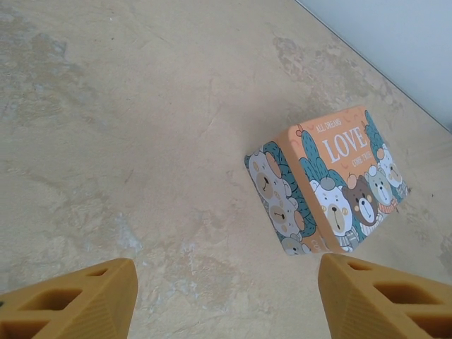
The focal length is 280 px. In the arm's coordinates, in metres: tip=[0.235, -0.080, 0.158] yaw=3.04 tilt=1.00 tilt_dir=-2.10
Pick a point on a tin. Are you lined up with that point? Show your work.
Tin: at (332, 177)
Where the gripper would land if it went straight down: (119, 278)
Gap right in the picture ≈ 0.171 m
Gap up in the picture ≈ 0.095 m
Picture right, in the arm's axes = (cos(yaw), sin(yaw)) = (cos(3.04), sin(3.04)) = (-0.995, 0.101)
Picture up, in the arm's axes = (-sin(yaw), cos(yaw)) = (-0.101, -0.995)
Move = gap right * picture right + gap up * picture up = 0.171 * (-0.995, 0.101) + 0.095 * (-0.101, -0.995) = (-0.180, -0.077) m
Goal = tip + move = (0.235, -0.080) + (-0.180, -0.077) = (0.055, -0.157) m
Length of the move = sqrt((-0.180)^2 + (-0.077)^2) = 0.196 m
Lined up (within 0.02 m)? 0.196 >= 0.02, so no
